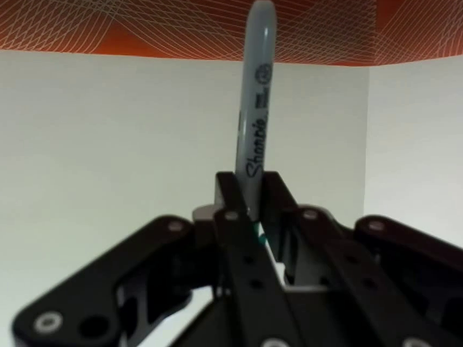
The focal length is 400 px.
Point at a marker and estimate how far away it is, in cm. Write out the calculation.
Pixel: (261, 24)
Endpoints: (240, 108), (268, 111)
Size in the image = √((268 - 240)² + (111 - 108)²) = 28 px
Actual size ≈ 1.0 cm
Depth = focal length × actual size / size in the image = 400 × 1.0 / 28 = 14.3 cm
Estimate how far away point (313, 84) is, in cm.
119.8
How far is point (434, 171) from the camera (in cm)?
114.4
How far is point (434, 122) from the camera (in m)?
1.126
